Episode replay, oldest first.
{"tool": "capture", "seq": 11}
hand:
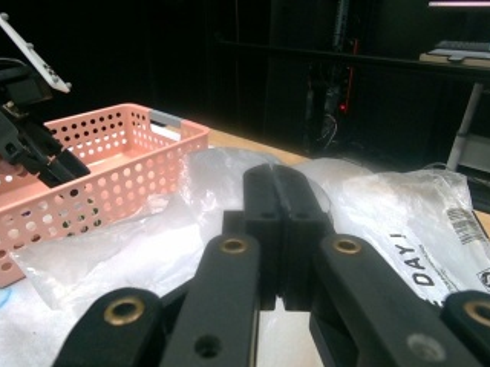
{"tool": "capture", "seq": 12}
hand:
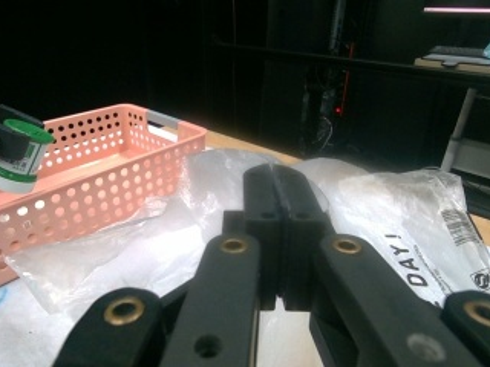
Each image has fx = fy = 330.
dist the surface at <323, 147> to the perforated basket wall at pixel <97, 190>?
187.5 cm
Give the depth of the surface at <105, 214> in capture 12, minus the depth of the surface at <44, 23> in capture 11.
-64.1 cm
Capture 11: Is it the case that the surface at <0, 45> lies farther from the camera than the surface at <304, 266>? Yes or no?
yes
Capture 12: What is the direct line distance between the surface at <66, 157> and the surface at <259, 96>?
120.6 cm
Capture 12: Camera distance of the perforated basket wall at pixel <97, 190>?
35.5 cm
